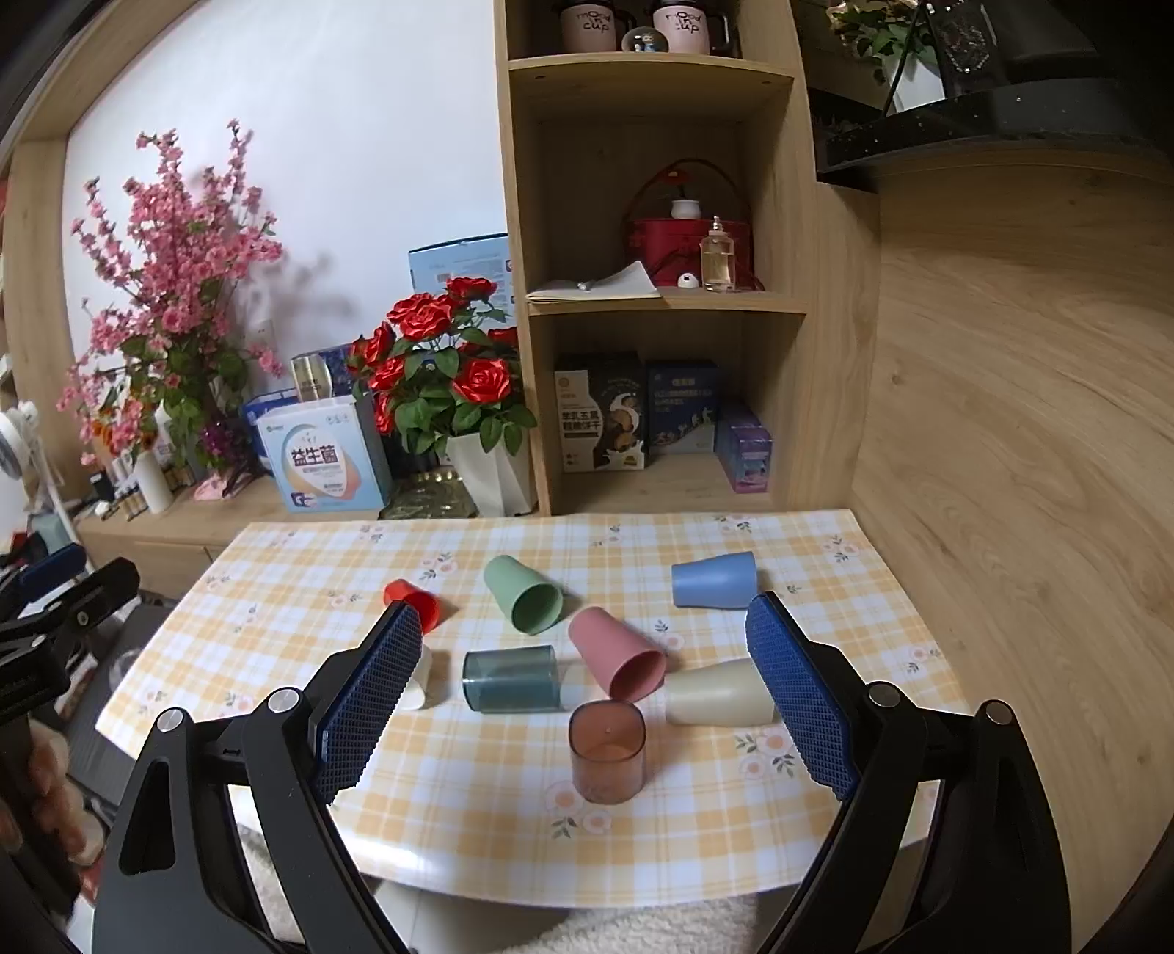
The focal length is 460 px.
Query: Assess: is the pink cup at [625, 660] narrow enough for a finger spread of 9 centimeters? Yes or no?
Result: Yes.
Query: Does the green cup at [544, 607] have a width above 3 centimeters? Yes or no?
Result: Yes.
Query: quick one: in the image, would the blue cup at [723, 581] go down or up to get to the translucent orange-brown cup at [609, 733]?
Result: Down.
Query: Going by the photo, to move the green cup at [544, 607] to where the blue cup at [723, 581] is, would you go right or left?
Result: Right.
